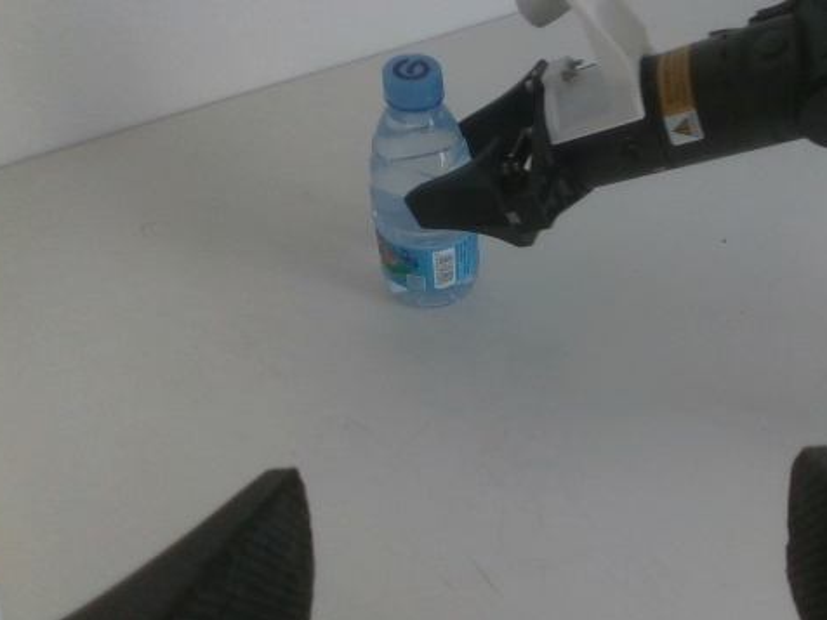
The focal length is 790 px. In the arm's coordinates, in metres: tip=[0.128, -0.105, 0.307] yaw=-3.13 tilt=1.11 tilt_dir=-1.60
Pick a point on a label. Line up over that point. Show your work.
Label: at (421, 268)
Where the gripper would land: below the picture
Gap right in the picture ~ -0.053 m
Gap up in the picture ~ 0.291 m
Picture right, in the arm's axes = (cos(yaw), sin(yaw)) = (cos(-3.13), sin(-3.13)) = (-1.000, -0.012)
Picture up, in the arm's axes = (-sin(yaw), cos(yaw)) = (0.012, -1.000)
Move = gap right * picture right + gap up * picture up = -0.053 * (-1.000, -0.012) + 0.291 * (0.012, -1.000) = (0.056, -0.290) m
Target = tip + move = (0.128, -0.105) + (0.056, -0.290) = (0.184, -0.395) m
Length of the move = sqrt(0.056**2 + (-0.290)**2) = 0.295 m
Lined up before the move (within 0.02 m)? 0.295 >= 0.02, so no
